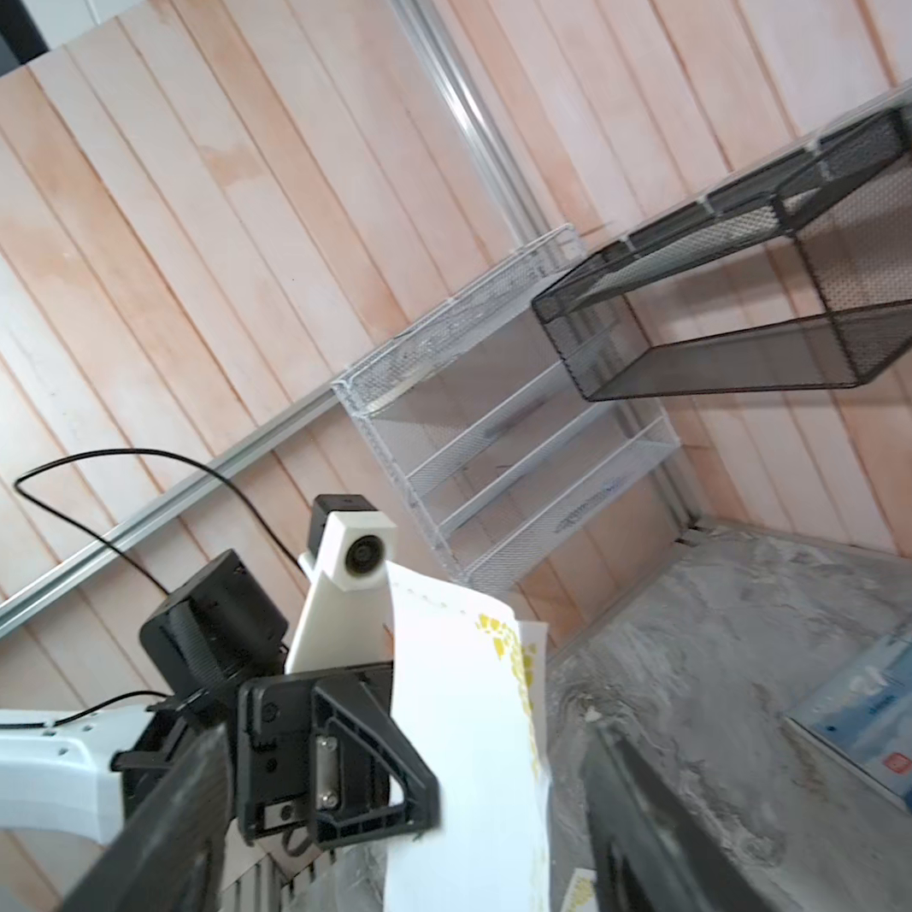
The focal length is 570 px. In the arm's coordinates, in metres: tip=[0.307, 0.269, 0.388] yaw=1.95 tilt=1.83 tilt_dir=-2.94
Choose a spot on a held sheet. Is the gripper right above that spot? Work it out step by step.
Held sheet: pixel (468, 731)
Where the gripper would land: below the image
Offset right in the image ≈ -0.016 m
Offset up in the image ≈ 0.093 m
Image right, in the arm's axes = (cos(yaw), sin(yaw)) = (cos(1.95), sin(1.95)) = (-0.370, 0.929)
Image up, in the arm's axes = (-sin(yaw), cos(yaw)) = (-0.929, -0.370)
Move = offset right * image right + offset up * image up = -0.016 * (-0.370, 0.929) + 0.093 * (-0.929, -0.370) = (-0.080, -0.049) m
Target = tip + move = (0.307, 0.269) + (-0.080, -0.049) = (0.227, 0.220) m
Distance to move = sqrt((-0.080)^2 + (-0.049)^2) = 0.094 m
Lined up (within 0.02 m)? 0.094 >= 0.02, so no
